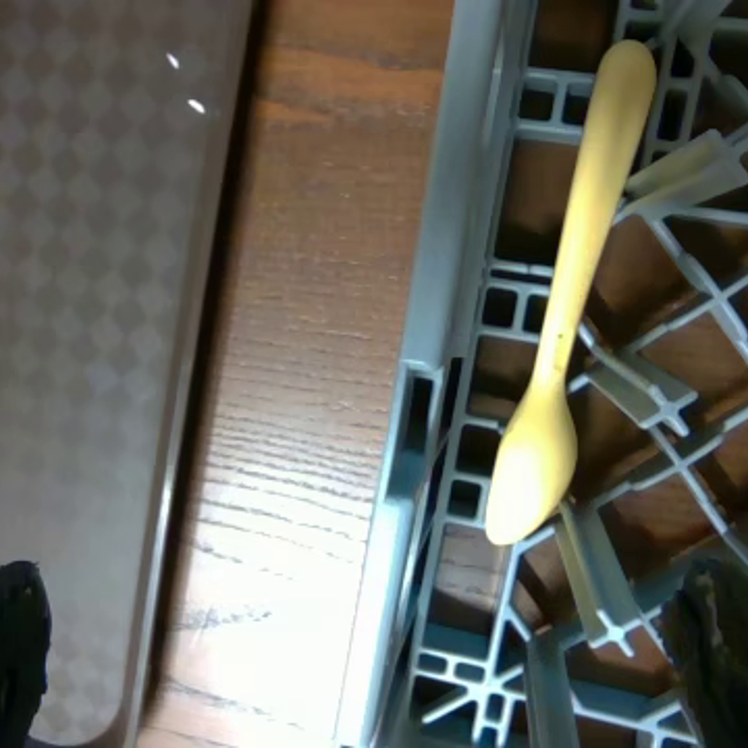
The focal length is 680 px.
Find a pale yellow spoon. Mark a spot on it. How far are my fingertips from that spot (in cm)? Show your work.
Where the fingertips would meet: pixel (347, 618), depth ≈ 9.5 cm
Pale yellow spoon: pixel (537, 449), depth ≈ 20.9 cm
Ahead = object depth - fingertip depth = 20.9 - 9.5 = 11.4 cm
Right of the fingertips ≈ 5.8 cm
Down from the fingertips ≈ -1.0 cm
Straight-line distance = √(ahead² + right² + down²) = √(11.4² + 5.8² + (-1.0)²) = 12.8 cm
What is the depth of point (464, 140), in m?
0.140
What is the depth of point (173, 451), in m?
0.268
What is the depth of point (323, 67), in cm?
23.9
